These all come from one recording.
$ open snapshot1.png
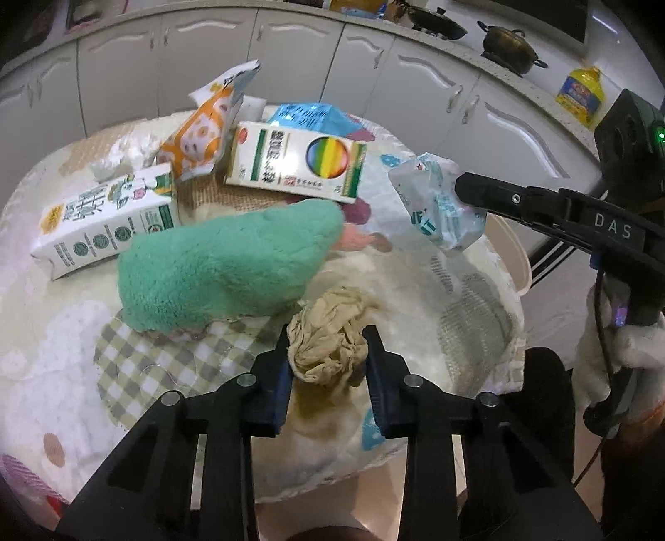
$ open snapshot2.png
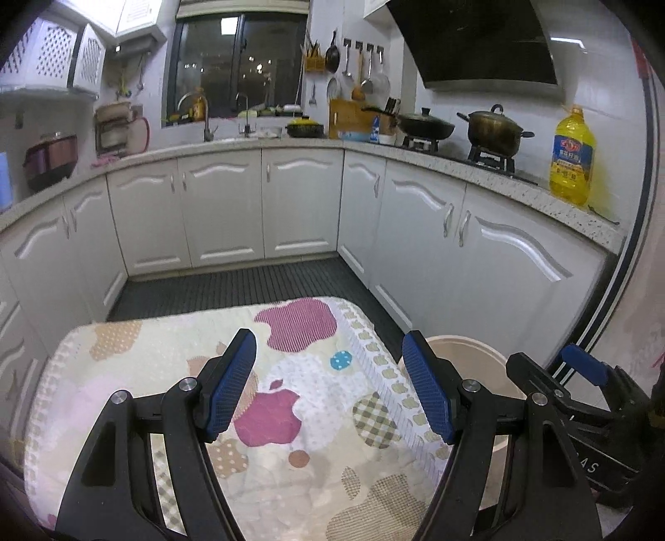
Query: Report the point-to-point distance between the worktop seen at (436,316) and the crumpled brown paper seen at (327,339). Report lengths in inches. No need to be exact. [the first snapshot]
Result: ~4 in
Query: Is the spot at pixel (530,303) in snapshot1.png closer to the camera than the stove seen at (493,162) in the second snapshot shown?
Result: yes
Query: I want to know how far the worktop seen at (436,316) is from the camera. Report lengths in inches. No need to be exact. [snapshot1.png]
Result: ~7 in
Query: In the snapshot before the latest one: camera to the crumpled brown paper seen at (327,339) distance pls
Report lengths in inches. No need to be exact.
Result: ~4 in
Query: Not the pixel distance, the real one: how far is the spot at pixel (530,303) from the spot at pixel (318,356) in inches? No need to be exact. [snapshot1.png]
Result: ~26 in
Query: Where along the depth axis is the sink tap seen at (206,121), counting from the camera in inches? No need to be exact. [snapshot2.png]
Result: ~53 in
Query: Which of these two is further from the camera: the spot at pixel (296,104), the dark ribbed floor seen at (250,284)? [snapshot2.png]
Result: the spot at pixel (296,104)
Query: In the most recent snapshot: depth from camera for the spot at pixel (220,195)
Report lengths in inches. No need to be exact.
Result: ~49 in
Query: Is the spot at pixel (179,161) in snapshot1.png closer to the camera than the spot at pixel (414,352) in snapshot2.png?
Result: no
